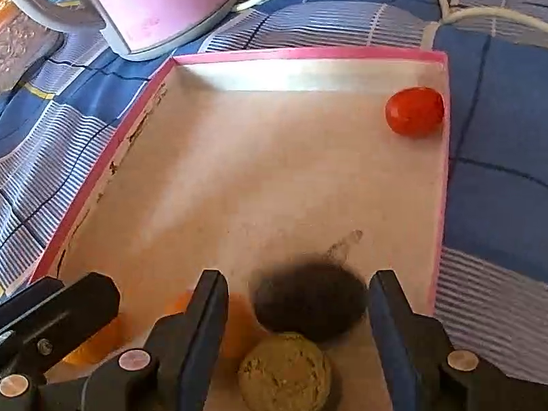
the way the small red fruit near 416,110 has to move sideways to be horizontally centred in the shot: left.
Seen from the camera, the offset of the small red fruit near 416,110 from the dark wrinkled fruit near 314,300 is 0.052 m to the right, 0.085 m up and 0.028 m forward.
